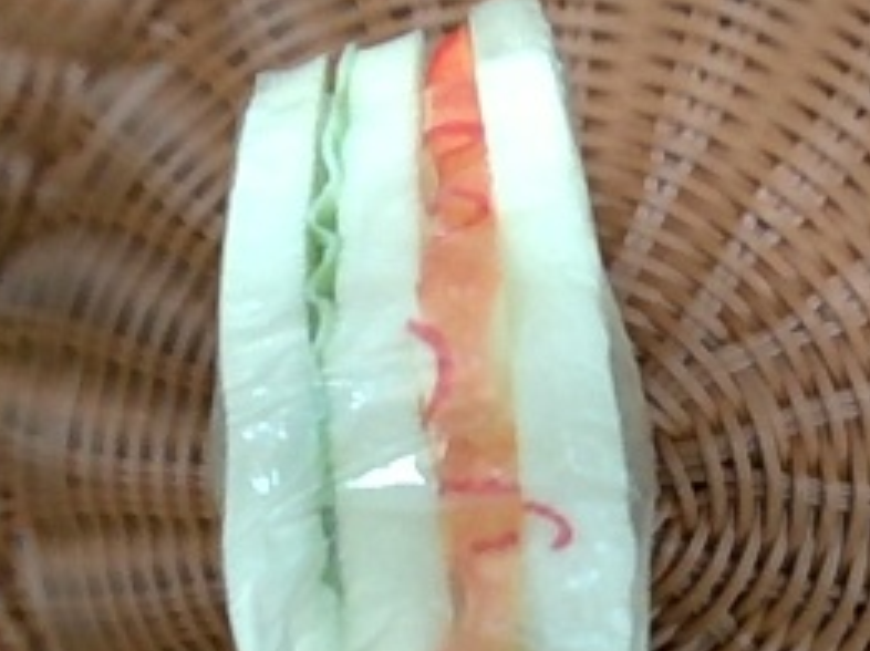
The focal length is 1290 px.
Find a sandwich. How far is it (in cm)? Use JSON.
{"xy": [439, 559], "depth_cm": 14.4}
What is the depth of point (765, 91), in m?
0.22
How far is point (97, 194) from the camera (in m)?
0.24
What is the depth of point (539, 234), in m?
0.16
